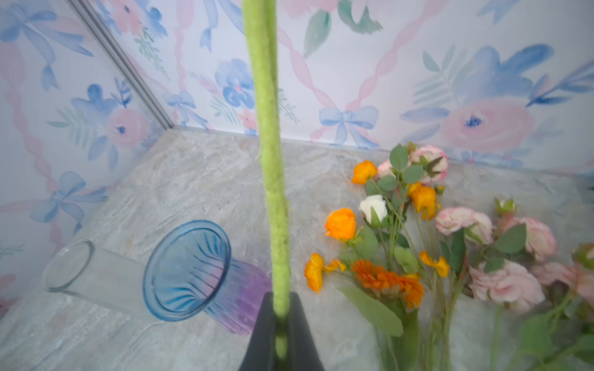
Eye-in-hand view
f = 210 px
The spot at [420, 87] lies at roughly 416 millimetres from the camera.
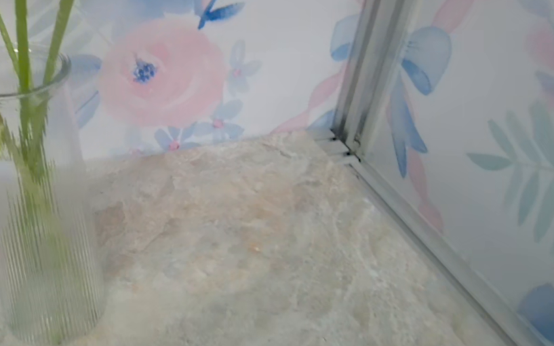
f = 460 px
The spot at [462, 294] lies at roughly 455 millimetres from the camera.
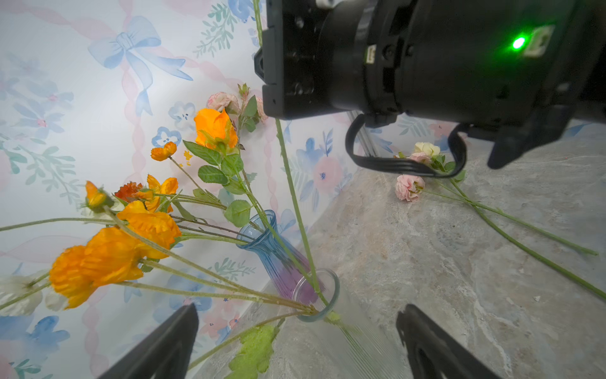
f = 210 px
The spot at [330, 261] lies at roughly 570 millimetres from the camera.
